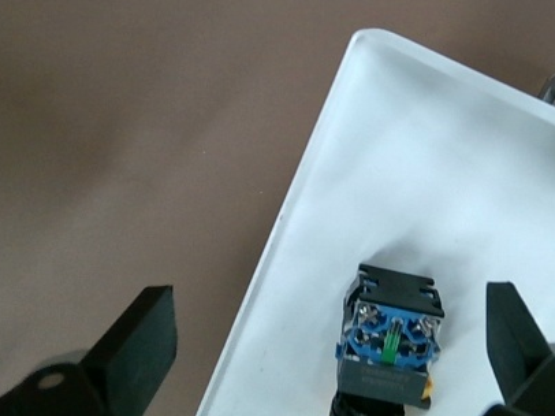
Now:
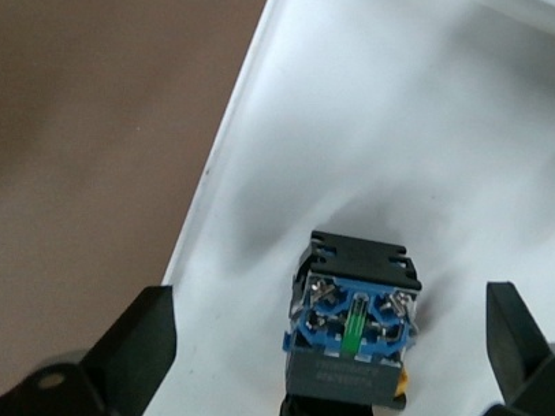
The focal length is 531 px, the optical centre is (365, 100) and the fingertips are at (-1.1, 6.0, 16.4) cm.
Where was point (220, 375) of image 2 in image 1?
[285, 374]
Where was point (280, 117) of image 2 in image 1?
[337, 178]
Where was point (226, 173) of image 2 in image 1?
[293, 218]
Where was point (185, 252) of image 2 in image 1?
[259, 276]
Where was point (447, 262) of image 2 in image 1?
[467, 292]
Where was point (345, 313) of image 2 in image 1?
[384, 332]
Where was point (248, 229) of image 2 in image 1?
[309, 261]
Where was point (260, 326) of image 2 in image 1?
[316, 337]
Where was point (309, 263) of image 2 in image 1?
[358, 292]
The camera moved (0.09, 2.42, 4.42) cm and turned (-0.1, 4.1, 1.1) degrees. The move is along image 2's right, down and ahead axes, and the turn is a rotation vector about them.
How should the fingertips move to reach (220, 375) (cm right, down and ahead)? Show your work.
In image 1: (285, 374)
Lens distortion: small
Corrected for the turn = (285, 374) rotated by (0.1, -4.1, -1.1) degrees = (251, 378)
Parallax in x = 251 - 220 = 31 px
Pixels from centre = 251 - 365 = -114 px
Depth = (focal length × move right - pixels from centre × move ahead) / parallax = (531 × 0.09 - (-114) × 4.42) / 31 = (47.79 - (-503.88)) / 31 = 551.67 / 31 = 17.8 cm
Right of the camera = (x - centre x) × depth / focal length = (220 - 365) × 17.8 / 531 = -4.9 cm
Down from the camera = (y - centre y) × depth / focal length = (375 - 100) × 17.8 / 531 = 9.2 cm
From the fingertips = (right, down, depth) - fingertips = (-4.9, 9.2, 17.8) - (-1.1, 6.0, 16.4) = (-3.8, 3.2, 1.4) cm
Would closing now pinch that exact spot? no
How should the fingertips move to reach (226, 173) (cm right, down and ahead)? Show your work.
In image 1: (293, 218)
Lens distortion: small
Corrected for the turn = (293, 218) rotated by (0.1, -4.1, -1.1) degrees = (256, 220)
Parallax in y = 220 - 173 = 47 px
Pixels from centre = 220 - 100 = 120 px
Depth = (focal length × move down - pixels from centre × move ahead) / parallax = (531 × 2.42 - 120 × 4.42) / 47 = (1285.02 - 530.4) / 47 = 754.62 / 47 = 16.1 cm
Right of the camera = (x - centre x) × depth / focal length = (226 - 365) × 16.1 / 531 = -4.2 cm
Down from the camera = (y - centre y) × depth / focal length = (173 - 100) × 16.1 / 531 = 2.2 cm
From the fingertips = (right, down, depth) - fingertips = (-4.2, 2.2, 16.1) - (-1.1, 6.0, 16.4) = (-3.1, -3.8, -0.3) cm
Would closing now pinch that exact spot? no
